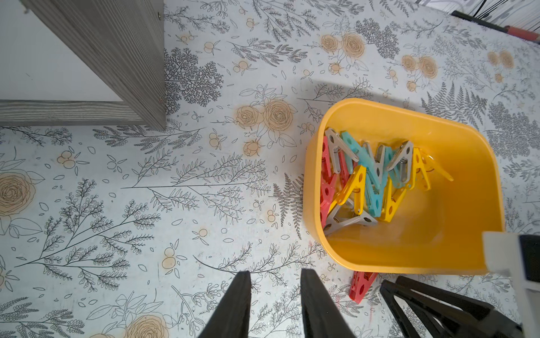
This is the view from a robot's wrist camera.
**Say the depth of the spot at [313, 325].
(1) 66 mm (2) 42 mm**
1

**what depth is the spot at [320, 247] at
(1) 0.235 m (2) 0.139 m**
1

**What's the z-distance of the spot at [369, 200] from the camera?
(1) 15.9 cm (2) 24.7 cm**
2

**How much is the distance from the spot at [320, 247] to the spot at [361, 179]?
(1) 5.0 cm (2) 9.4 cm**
2

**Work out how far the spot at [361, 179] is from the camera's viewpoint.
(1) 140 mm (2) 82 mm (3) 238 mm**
3

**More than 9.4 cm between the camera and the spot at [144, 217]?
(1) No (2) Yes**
2

